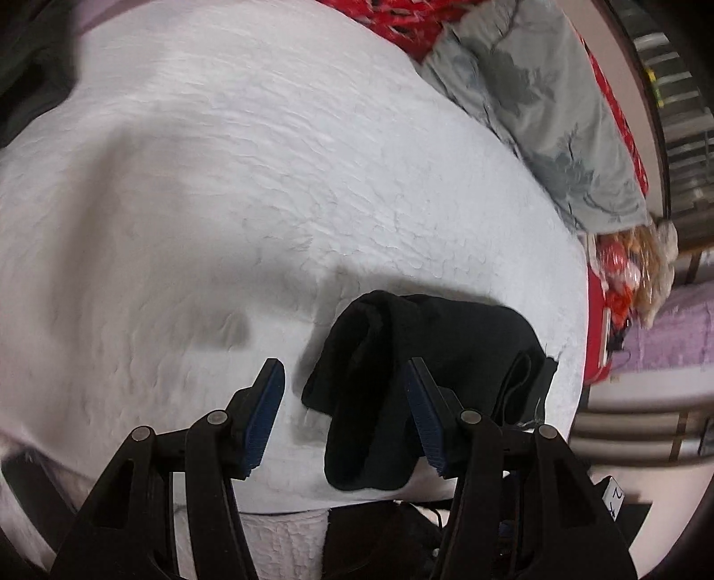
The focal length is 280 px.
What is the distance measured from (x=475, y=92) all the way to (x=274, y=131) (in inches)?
13.43

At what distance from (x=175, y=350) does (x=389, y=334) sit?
4.45 inches

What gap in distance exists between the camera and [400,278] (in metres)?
0.197

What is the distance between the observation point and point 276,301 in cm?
14.9

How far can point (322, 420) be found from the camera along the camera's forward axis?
0.161 metres

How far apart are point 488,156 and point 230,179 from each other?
1.146ft

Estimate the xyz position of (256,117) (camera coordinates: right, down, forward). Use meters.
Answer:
(-0.063, -0.122, 0.157)

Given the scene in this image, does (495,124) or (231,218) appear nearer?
(231,218)

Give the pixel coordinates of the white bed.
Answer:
[223, 179]

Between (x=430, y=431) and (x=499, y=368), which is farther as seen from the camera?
(x=499, y=368)

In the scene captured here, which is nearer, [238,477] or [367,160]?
[238,477]

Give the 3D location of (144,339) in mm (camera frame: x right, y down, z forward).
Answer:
(-102, 24, 111)

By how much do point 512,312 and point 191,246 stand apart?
0.272 meters

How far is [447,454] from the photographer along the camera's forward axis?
6.3cm

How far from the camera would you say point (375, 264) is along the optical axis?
186 mm

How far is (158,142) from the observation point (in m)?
0.123

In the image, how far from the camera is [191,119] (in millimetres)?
135

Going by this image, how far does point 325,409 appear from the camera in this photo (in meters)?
0.151
